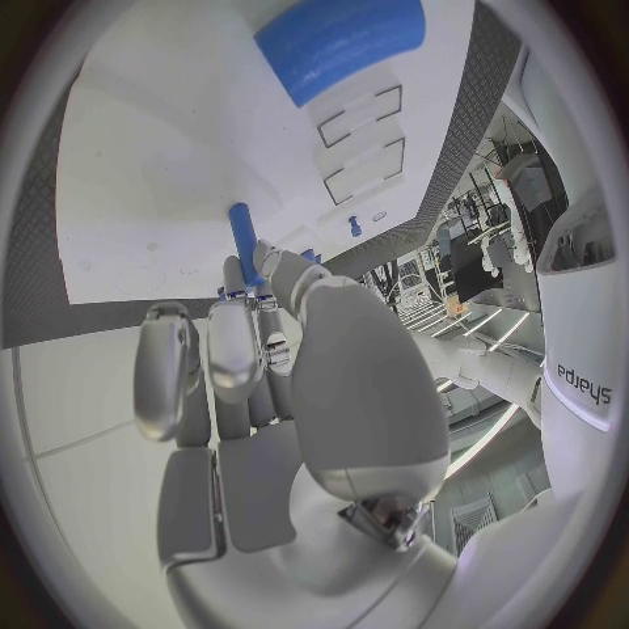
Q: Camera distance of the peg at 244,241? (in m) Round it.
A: 0.13
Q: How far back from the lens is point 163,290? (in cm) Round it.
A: 20
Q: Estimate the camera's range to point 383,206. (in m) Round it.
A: 0.21
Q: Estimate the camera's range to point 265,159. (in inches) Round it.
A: 4
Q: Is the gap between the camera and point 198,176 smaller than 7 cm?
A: No.
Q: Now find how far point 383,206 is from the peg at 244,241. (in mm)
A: 186
